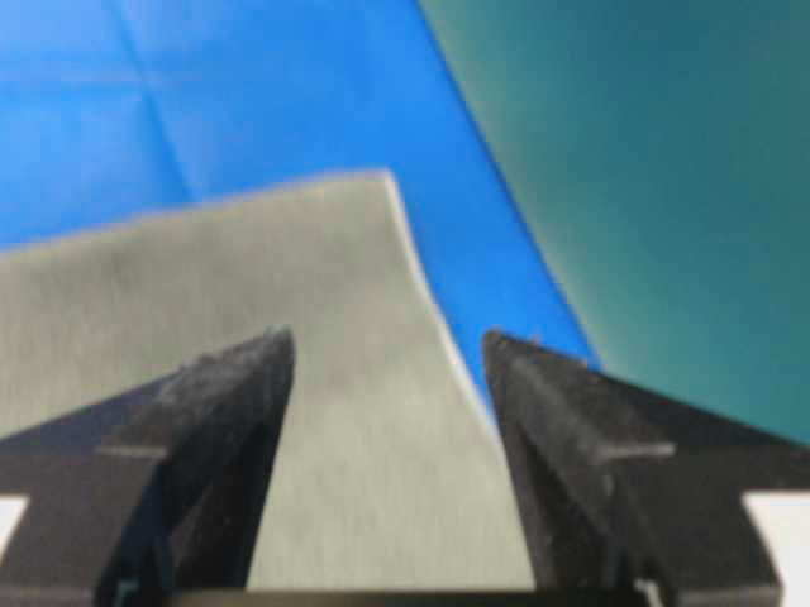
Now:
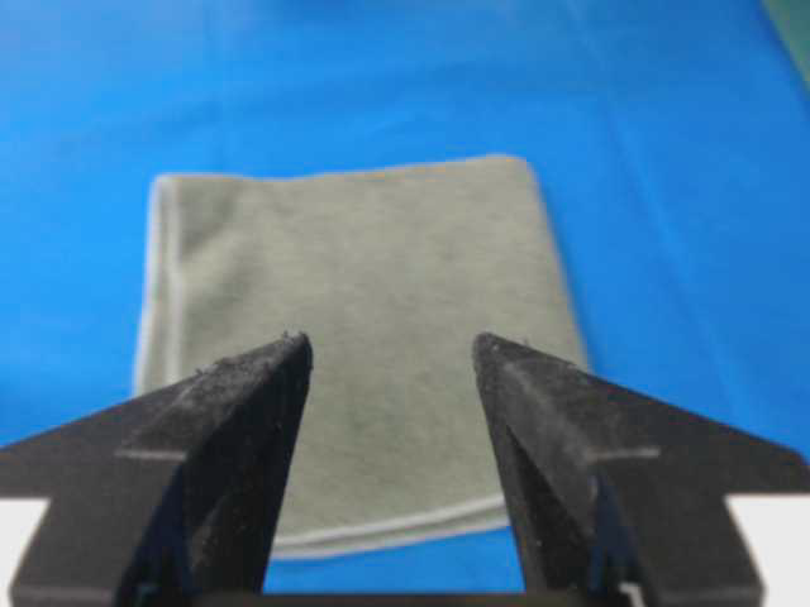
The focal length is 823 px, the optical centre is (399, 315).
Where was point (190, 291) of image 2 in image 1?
out of view
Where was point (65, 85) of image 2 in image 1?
out of view
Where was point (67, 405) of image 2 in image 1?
out of view
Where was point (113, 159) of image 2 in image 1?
out of view
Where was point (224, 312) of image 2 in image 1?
out of view
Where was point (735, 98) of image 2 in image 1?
[362, 79]
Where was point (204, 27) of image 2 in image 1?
out of view
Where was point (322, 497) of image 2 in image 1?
out of view
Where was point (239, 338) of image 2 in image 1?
out of view
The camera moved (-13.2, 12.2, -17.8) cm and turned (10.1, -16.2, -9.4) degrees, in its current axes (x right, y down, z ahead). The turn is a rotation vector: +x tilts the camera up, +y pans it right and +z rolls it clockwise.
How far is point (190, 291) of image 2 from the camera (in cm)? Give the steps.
In image 1: out of view, so can't triangulate
Depth ≈ 49.1 cm
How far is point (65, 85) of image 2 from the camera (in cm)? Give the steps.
In image 1: out of view, so can't triangulate
Depth ≈ 59.1 cm
